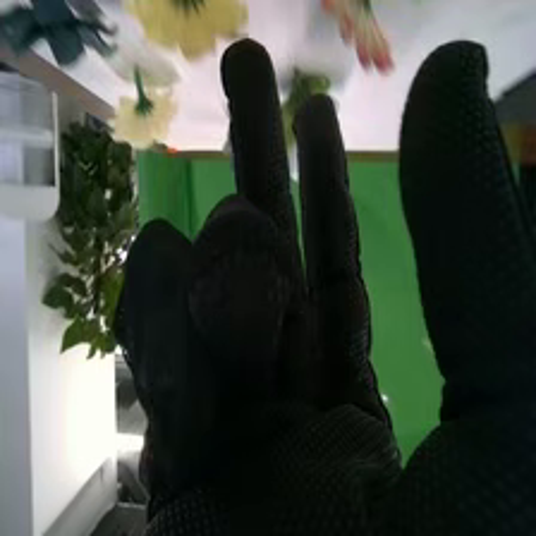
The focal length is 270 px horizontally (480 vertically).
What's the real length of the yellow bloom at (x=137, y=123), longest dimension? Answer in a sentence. The longest measurement of the yellow bloom at (x=137, y=123) is around 3.7 centimeters.
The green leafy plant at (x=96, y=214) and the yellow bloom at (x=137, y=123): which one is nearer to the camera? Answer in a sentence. Of the green leafy plant at (x=96, y=214) and the yellow bloom at (x=137, y=123), the lower depth value goes to the yellow bloom.
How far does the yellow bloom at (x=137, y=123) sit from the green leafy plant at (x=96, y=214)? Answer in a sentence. The distance separating the green leafy plant at (x=96, y=214) and the yellow bloom at (x=137, y=123) is roughly 285.2 centimeters.
